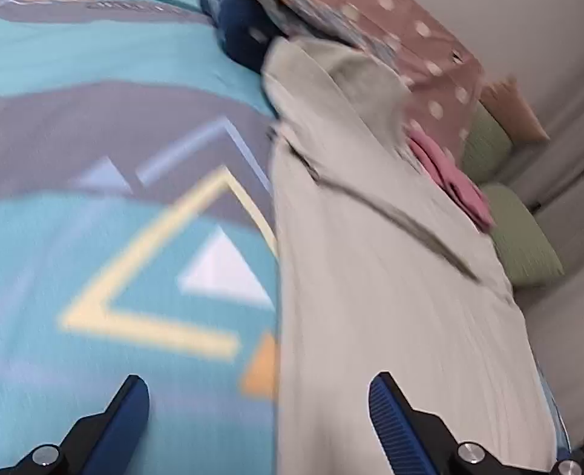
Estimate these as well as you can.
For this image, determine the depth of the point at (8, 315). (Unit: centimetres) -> 11.4 centimetres
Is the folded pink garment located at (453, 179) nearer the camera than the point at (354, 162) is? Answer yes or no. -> no
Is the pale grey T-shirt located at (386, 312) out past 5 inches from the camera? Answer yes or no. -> yes
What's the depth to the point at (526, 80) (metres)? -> 1.476 metres
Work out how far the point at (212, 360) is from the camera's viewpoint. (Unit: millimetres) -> 144 millimetres
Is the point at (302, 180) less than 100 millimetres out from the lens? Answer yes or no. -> no
